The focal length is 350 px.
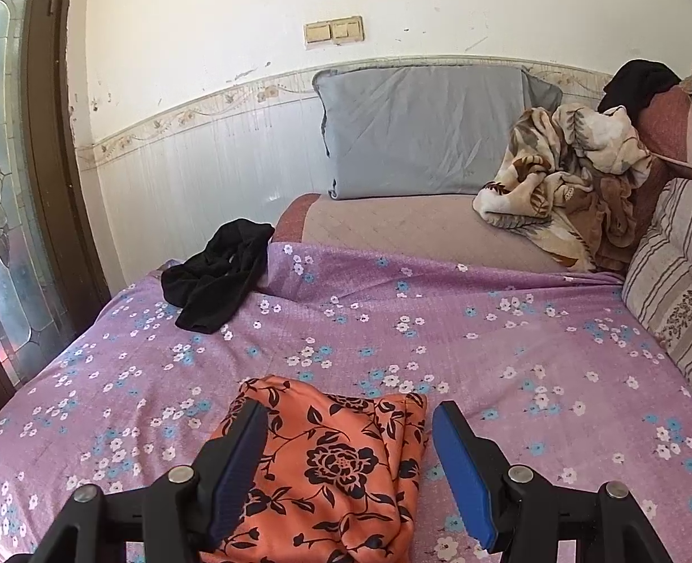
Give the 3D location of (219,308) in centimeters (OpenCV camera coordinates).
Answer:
(-28.0, 5.6, 73.3)

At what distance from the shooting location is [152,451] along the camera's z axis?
375 mm

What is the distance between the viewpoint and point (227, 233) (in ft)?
2.929

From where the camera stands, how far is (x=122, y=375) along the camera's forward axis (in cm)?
55.4

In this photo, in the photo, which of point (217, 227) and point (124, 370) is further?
point (217, 227)

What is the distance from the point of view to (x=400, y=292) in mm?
724

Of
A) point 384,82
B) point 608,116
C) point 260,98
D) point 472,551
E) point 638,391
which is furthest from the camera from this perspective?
point 260,98

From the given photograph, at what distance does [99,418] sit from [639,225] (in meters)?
1.106

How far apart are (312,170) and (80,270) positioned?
95.0cm

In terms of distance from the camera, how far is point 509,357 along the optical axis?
50.1 centimetres

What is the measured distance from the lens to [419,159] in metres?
0.806

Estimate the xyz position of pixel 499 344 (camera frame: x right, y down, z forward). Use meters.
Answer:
(0.259, 0.103, 0.538)

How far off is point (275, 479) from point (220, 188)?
38.08 inches

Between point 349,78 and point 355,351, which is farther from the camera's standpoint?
point 349,78

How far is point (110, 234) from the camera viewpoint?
1.189 metres

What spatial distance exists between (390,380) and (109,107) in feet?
4.459

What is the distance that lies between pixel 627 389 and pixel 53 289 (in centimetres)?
156.3

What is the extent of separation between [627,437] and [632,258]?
47.7cm

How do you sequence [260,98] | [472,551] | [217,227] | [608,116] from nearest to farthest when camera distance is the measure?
[472,551] < [608,116] < [260,98] < [217,227]

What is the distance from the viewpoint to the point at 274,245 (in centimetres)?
81.0

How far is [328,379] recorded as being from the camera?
0.515m

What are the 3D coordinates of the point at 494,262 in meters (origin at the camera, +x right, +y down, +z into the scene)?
(0.313, -0.044, 0.685)

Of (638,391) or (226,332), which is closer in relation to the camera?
(638,391)
